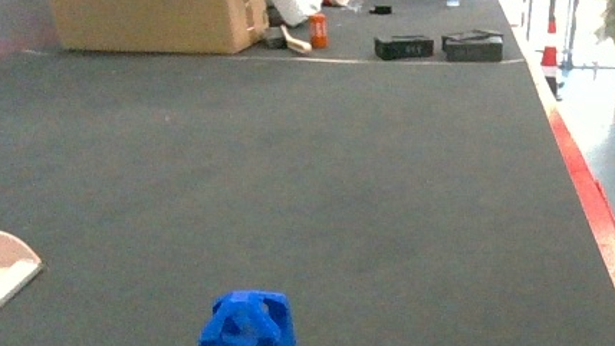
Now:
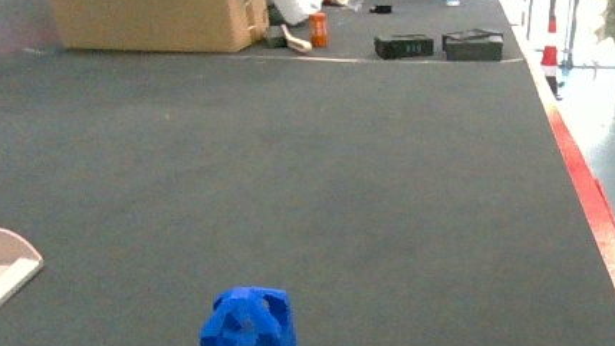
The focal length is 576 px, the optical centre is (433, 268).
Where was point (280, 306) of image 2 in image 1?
[280, 309]
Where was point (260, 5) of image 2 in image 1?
[260, 5]
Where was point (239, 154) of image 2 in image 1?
[238, 155]
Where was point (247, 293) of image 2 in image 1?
[247, 297]
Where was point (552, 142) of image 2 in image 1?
[553, 143]
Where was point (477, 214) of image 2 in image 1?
[478, 216]
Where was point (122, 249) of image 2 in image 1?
[122, 251]
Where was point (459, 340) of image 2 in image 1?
[459, 343]
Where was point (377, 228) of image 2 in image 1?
[377, 230]
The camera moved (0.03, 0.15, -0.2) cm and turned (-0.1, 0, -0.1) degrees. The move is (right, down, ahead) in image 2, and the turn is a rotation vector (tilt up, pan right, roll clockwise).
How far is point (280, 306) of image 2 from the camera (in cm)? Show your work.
In image 1: (280, 309)
Lens distortion: small
Without the rotation = (280, 309) rotated by (0.1, 0, 0.1) degrees = (280, 308)
Parallax in y = 308 - 306 = 2 px, too small to triangulate
Depth: about 35.3 cm
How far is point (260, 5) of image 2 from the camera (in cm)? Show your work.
In image 1: (260, 5)
Lens distortion: small
Without the rotation = (260, 5) rotated by (0.1, 0, 0.1) degrees = (260, 3)
Parallax in y = 3 - 5 = -2 px, too small to triangulate
Depth: about 160.7 cm
